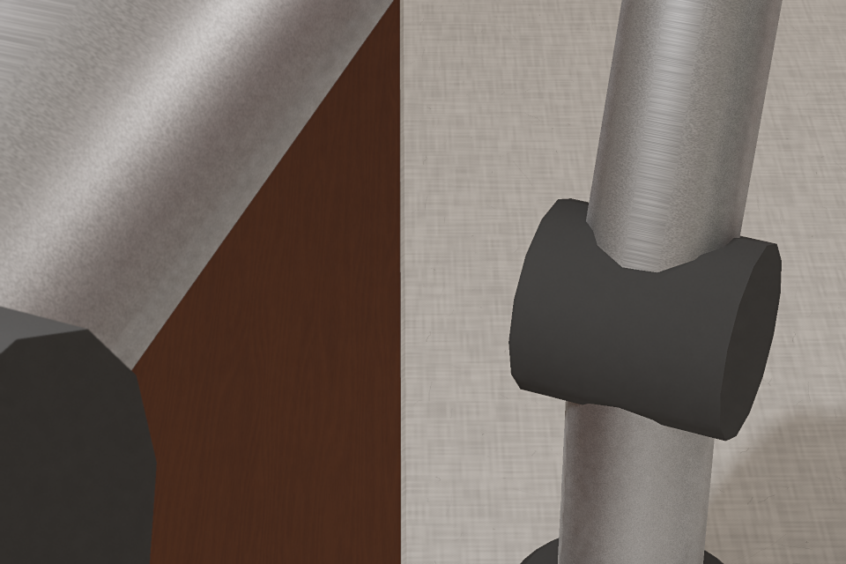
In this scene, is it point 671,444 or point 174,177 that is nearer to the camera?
point 174,177

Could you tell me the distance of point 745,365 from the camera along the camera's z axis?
2.444 ft

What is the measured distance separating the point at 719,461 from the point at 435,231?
0.718 ft

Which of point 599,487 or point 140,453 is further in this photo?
point 599,487

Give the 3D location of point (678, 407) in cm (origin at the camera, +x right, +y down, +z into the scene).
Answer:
(8.1, 4.0, 73.2)

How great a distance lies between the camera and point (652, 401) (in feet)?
2.413

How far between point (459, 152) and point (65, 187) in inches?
35.25

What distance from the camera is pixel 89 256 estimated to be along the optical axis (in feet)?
0.918

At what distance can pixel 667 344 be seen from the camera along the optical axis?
0.723m

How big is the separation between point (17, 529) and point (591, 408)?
52.1 centimetres

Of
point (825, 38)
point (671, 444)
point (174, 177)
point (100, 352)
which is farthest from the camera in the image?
point (825, 38)

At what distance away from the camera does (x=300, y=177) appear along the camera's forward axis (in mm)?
2569

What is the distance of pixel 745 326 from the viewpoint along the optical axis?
733mm

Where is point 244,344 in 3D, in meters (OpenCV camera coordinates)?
(-0.177, 0.062, 2.280)

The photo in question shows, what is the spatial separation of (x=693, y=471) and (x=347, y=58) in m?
0.441

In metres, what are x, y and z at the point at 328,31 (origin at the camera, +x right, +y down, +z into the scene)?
(-0.014, -0.037, 0.336)

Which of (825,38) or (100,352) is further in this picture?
(825,38)

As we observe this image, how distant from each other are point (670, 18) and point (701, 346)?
0.102 m

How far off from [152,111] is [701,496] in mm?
508

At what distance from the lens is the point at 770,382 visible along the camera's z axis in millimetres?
998

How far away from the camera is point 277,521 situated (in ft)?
6.684

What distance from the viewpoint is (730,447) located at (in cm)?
95.6

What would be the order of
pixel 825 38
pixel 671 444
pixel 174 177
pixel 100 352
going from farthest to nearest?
1. pixel 825 38
2. pixel 671 444
3. pixel 174 177
4. pixel 100 352
